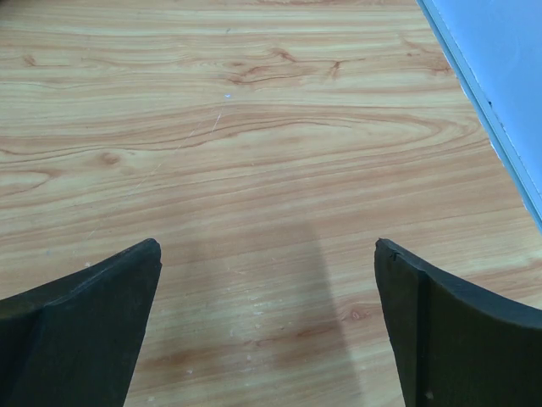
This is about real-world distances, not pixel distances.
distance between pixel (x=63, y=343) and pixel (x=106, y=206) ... 11.9cm
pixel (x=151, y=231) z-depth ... 19.3cm
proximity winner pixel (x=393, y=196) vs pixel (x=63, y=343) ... pixel (x=63, y=343)
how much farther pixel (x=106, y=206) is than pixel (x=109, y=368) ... 8.6cm
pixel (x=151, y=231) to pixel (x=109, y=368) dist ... 9.3cm
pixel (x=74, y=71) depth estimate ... 22.4cm
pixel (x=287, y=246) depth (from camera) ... 20.2cm
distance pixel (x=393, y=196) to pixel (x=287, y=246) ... 7.8cm
